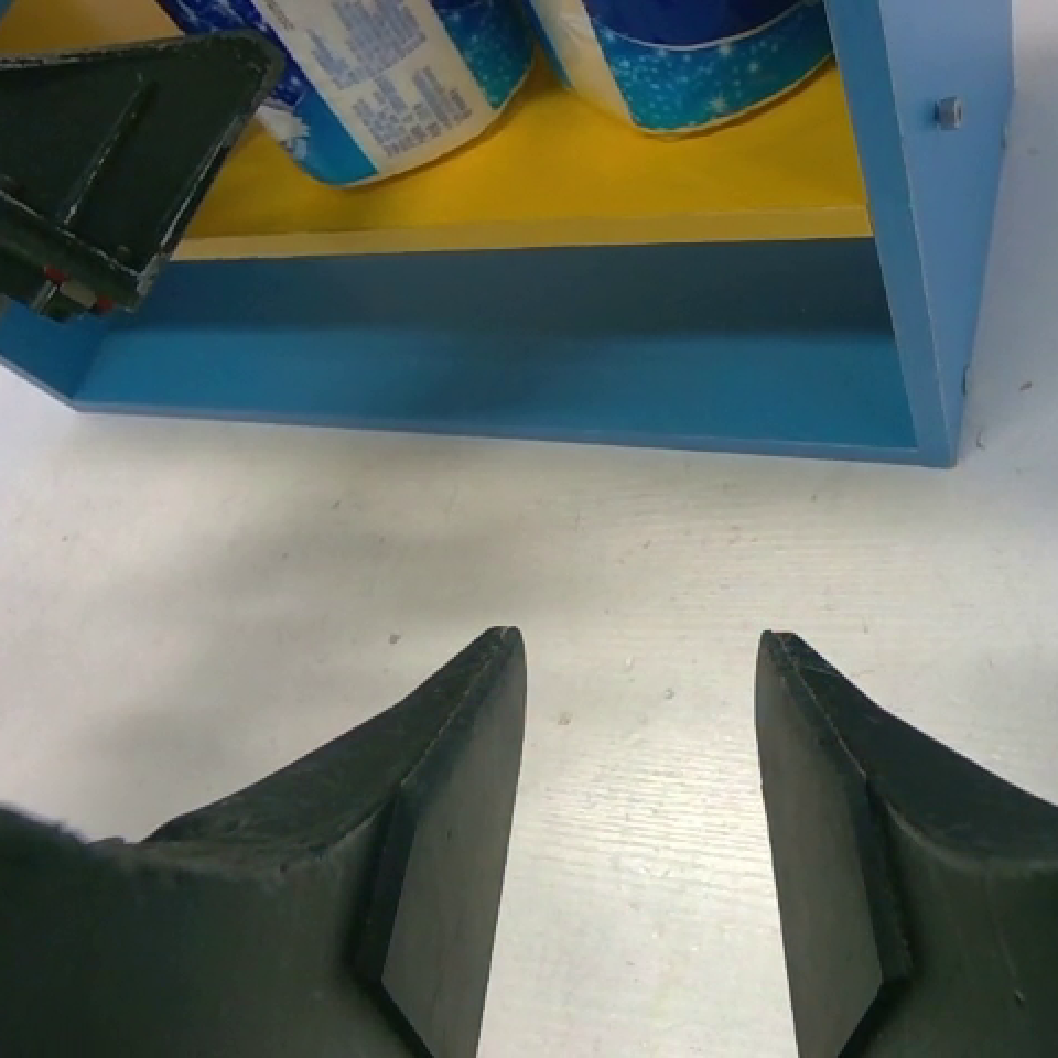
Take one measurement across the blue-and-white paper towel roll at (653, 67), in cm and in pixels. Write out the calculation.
Real size ≈ 7.7 cm
Edge pixels: (558, 67), (818, 67)
Size in pixels = 818 − 558 = 260 px
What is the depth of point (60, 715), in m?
0.467
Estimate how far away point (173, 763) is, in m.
0.431
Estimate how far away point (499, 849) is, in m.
0.118
